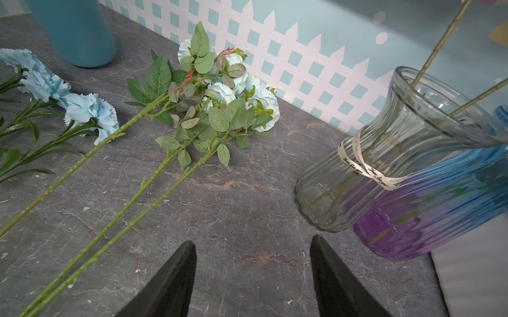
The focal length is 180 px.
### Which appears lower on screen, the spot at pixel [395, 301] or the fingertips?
The spot at pixel [395, 301].

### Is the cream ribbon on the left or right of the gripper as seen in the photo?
Right.

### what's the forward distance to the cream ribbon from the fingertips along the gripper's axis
104 mm.

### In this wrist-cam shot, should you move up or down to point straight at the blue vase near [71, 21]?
Up.

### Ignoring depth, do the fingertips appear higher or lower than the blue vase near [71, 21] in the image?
Lower.

